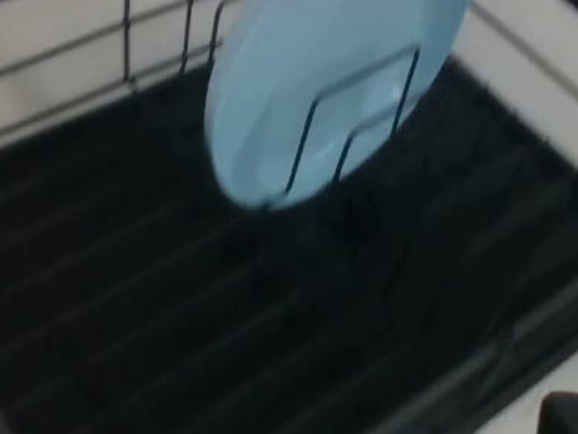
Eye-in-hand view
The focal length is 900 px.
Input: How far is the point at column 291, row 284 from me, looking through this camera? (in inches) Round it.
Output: 20
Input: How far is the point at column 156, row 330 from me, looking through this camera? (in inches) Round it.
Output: 19
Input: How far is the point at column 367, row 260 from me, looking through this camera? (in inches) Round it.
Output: 20
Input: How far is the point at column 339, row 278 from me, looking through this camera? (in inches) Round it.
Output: 20
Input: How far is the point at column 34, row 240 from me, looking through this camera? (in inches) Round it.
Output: 20
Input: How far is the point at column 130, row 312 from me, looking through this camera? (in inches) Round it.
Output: 19
